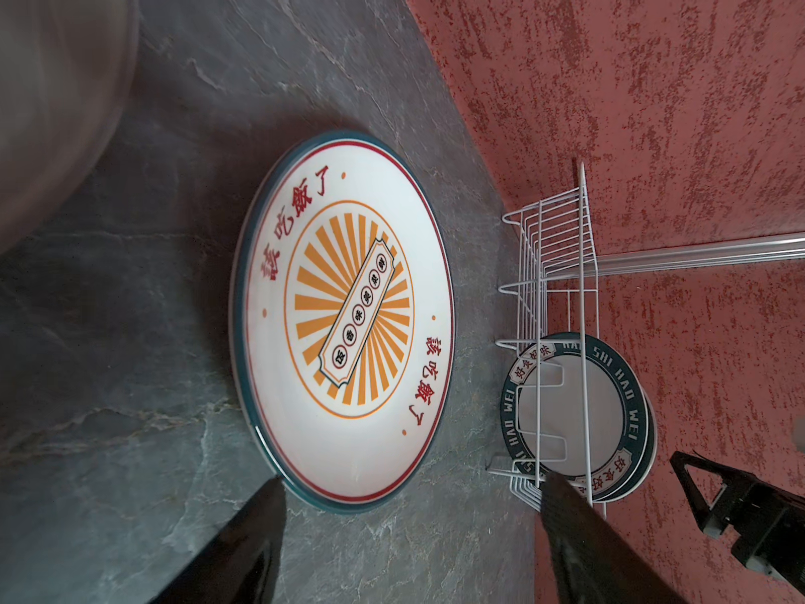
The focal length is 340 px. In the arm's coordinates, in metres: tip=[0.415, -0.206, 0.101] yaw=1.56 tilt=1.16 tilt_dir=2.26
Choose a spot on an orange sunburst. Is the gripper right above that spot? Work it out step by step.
Orange sunburst: pixel (342, 318)
Spot straight below the gripper: (215, 453)
Gap right in the image ≈ 0.067 m
Gap up in the image ≈ 0.058 m
Image right, in the arm's axes = (cos(yaw), sin(yaw)) = (cos(1.56), sin(1.56)) = (0.011, 1.000)
Image up, in the arm's axes = (-sin(yaw), cos(yaw)) = (-1.000, 0.011)
Move = gap right · image right + gap up · image up = 0.067 · (0.011, 1.000) + 0.058 · (-1.000, 0.011) = (-0.057, 0.068) m
Goal = tip + move = (0.415, -0.206) + (-0.057, 0.068) = (0.358, -0.138) m
Length of the move = √((-0.057)² + 0.068²) = 0.089 m
Lined up (within 0.02 m)? 0.089 ≥ 0.02, so no
